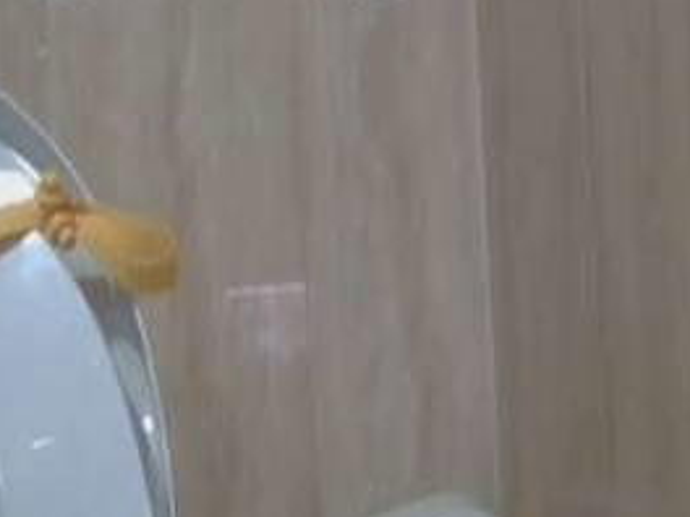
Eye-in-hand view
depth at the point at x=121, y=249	51 centimeters
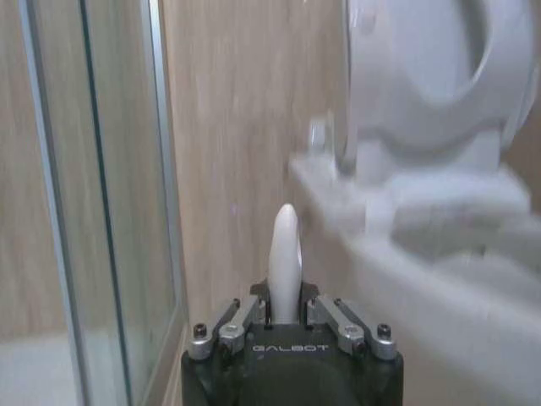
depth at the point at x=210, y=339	12 centimeters
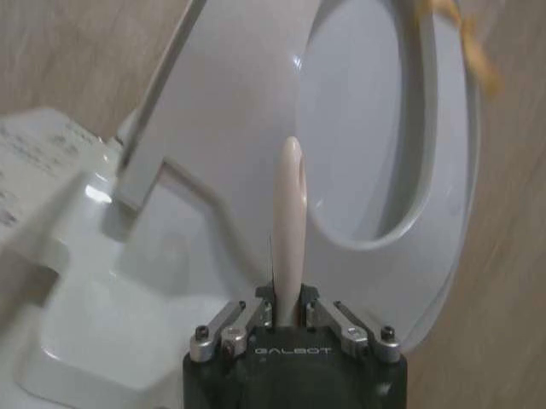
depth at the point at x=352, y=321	14 centimeters
